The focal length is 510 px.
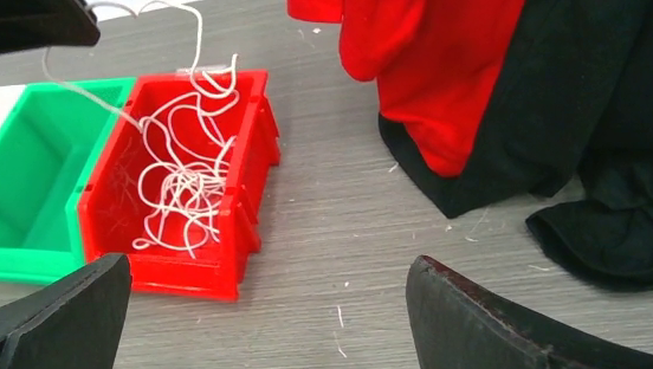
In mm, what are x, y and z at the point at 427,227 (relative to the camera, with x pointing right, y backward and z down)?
(75, -394, 33)

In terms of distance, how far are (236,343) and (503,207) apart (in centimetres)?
22.1

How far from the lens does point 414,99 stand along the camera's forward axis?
367 mm

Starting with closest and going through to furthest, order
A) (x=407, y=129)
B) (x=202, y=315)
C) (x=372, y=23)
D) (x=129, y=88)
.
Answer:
(x=372, y=23) → (x=202, y=315) → (x=407, y=129) → (x=129, y=88)

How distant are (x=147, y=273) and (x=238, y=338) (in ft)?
0.268

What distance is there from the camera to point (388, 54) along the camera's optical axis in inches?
12.62

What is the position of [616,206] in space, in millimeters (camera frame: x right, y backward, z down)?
(185, -346, 15)

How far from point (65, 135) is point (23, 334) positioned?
47.2cm

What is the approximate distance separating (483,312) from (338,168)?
0.345 m

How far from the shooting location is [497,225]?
1.266ft

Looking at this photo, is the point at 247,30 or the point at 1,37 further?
the point at 247,30

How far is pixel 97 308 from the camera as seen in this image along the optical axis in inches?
4.65

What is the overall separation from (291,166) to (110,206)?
157 millimetres

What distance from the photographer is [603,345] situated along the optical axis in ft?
0.286

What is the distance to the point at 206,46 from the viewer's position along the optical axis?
0.582 m

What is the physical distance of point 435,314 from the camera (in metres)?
0.125

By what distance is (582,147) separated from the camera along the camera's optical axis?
308 millimetres

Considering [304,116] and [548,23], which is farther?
[304,116]

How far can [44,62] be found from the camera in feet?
1.933

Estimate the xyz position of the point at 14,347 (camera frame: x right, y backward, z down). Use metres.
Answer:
(-0.052, -0.079, 0.027)

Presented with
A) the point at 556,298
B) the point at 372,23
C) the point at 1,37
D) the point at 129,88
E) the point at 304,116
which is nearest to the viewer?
the point at 1,37

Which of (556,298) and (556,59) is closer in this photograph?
(556,59)

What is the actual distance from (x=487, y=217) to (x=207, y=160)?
241 millimetres
